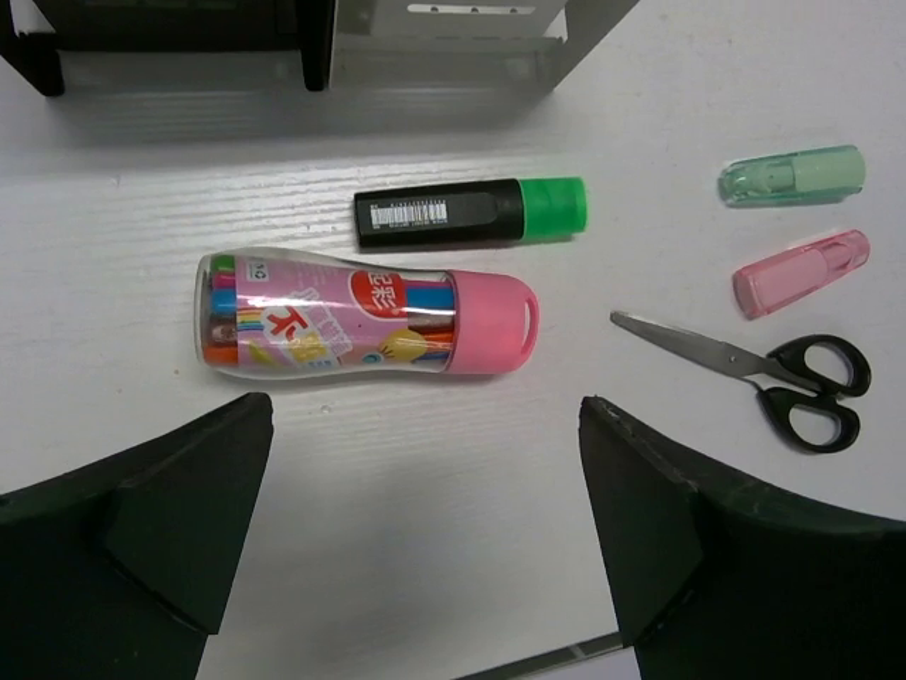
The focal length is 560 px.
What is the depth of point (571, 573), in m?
0.27
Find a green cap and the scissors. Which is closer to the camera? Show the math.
Green cap: pixel (555, 204), depth ≈ 24.8 cm
Scissors: pixel (784, 364), depth ≈ 29.1 cm
Compare the depths: 24.8 < 29.1
Closer: green cap
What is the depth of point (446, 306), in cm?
21.9
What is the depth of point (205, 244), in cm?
22.8
